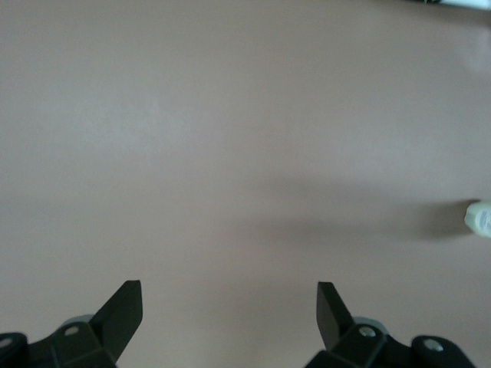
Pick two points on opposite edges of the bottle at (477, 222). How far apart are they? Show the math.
Physical size ≈ 6.6 cm
Edges: (477, 202), (477, 234)
Size in pixels = 234 - 202 = 32 px
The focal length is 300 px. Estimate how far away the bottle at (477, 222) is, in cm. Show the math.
Depth = focal length · physical size / size in pixels = 300 · 6.6 / 32 = 61.9 cm
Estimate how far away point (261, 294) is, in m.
0.615
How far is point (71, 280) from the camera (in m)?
0.585
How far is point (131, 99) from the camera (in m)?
0.549
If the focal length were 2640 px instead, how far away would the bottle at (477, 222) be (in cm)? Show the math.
Depth = focal length · physical size / size in pixels = 2640 · 6.6 / 32 = 544.5 cm
